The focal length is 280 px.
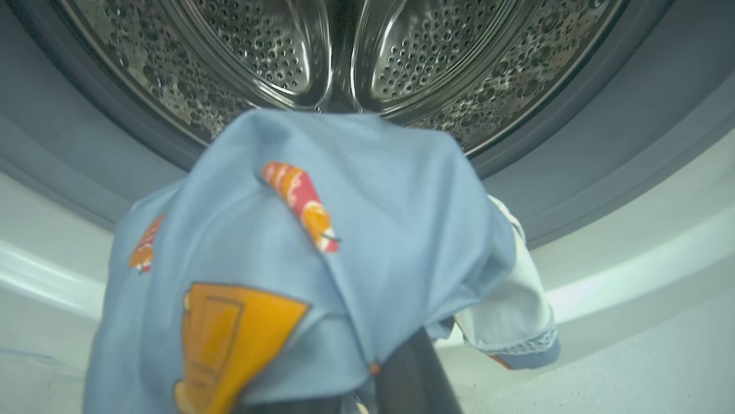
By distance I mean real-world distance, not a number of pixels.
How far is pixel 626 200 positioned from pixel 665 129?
0.031m

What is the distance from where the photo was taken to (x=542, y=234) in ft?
0.460

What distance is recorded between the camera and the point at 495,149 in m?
0.187

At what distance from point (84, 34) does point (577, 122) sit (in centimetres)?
28.0

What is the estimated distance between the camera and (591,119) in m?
0.138

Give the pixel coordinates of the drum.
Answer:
(338, 52)

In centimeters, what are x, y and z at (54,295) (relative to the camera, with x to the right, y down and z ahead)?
(-18.8, 5.8, 16.0)

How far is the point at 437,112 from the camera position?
423 millimetres

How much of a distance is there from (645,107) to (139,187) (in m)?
0.254

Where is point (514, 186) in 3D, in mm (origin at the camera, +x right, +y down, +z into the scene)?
(89, -8, 166)

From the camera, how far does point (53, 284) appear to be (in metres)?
0.160

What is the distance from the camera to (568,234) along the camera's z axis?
133 mm

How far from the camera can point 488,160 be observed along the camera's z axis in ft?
0.620

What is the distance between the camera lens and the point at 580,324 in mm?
183

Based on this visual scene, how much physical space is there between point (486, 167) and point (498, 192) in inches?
0.88

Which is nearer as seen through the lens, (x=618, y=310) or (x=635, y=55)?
(x=635, y=55)
